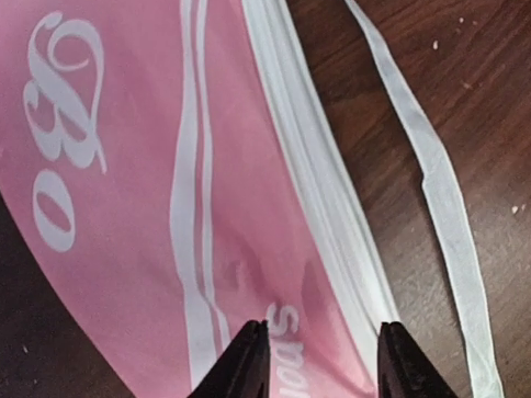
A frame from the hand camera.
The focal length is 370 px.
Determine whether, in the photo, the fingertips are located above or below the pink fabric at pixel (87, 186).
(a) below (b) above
a
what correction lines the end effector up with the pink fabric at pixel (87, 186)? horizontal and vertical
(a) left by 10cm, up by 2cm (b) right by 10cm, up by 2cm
a
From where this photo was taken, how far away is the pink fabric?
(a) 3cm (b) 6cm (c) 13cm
c
